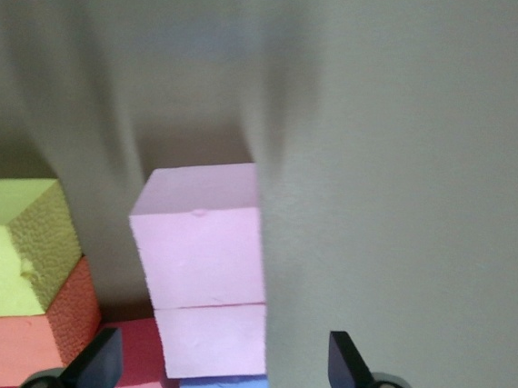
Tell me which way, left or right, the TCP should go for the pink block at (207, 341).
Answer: The side of the gripper that the pink block at (207, 341) is on is the left.
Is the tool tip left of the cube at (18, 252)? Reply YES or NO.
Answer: NO
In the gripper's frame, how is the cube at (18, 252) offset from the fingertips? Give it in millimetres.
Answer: In the gripper's frame, the offset from the fingertips to the cube at (18, 252) is 104 mm to the left, 43 mm up and 13 mm forward.
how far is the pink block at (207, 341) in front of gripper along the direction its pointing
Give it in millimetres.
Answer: The forward distance from the fingertips along the gripper's axis to the pink block at (207, 341) is 31 mm.
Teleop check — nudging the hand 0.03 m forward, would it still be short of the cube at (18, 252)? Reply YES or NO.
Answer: NO
